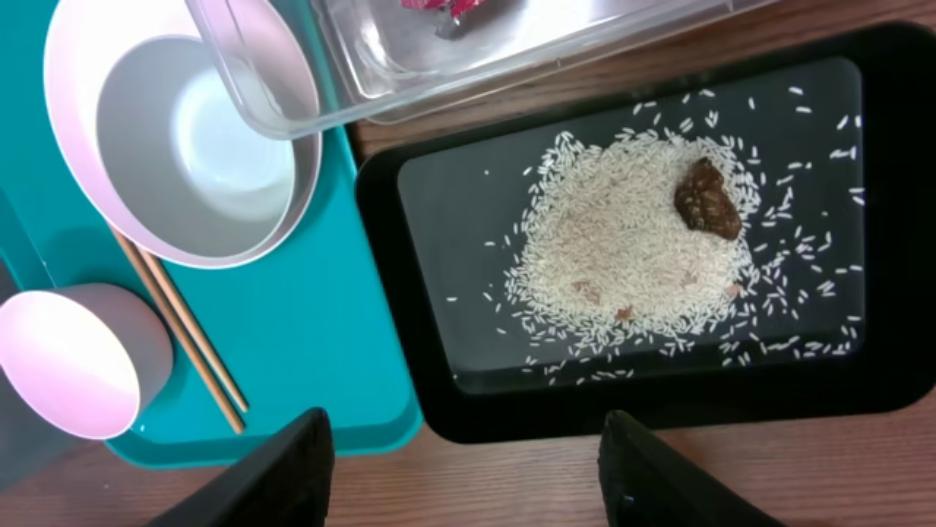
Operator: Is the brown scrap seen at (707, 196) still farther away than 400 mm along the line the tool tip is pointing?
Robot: No
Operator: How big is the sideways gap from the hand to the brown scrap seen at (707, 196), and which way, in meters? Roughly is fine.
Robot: Centering the tool tip on the brown scrap seen at (707, 196) calls for a sideways translation of 0.13 m right.
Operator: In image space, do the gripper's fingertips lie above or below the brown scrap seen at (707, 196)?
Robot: In the image, the gripper's fingertips are below the brown scrap seen at (707, 196).
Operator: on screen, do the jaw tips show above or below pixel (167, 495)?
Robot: The jaw tips appear above pixel (167, 495) in the image.
